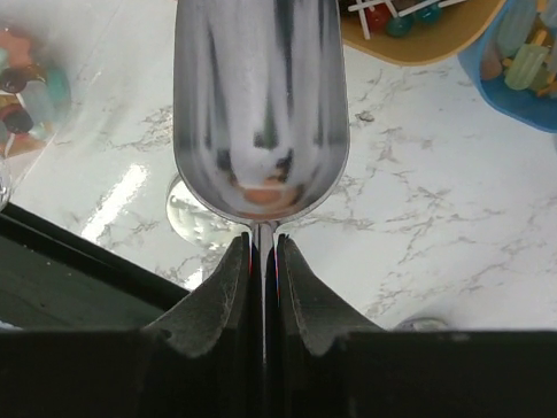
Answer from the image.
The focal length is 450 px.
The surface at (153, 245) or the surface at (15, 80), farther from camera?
The surface at (153, 245).

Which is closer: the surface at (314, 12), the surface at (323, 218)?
The surface at (314, 12).

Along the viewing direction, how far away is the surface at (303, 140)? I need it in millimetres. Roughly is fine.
106 millimeters.

